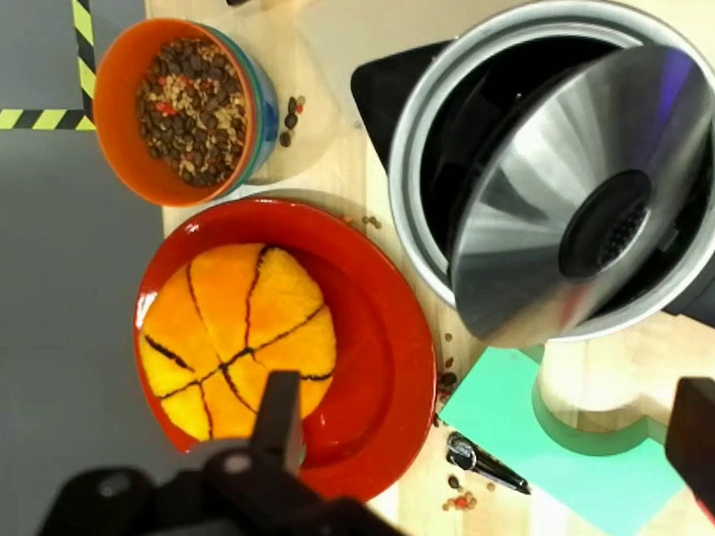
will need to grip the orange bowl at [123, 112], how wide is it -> 125 millimetres
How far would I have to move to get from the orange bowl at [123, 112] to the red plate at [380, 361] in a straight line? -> 256 millimetres
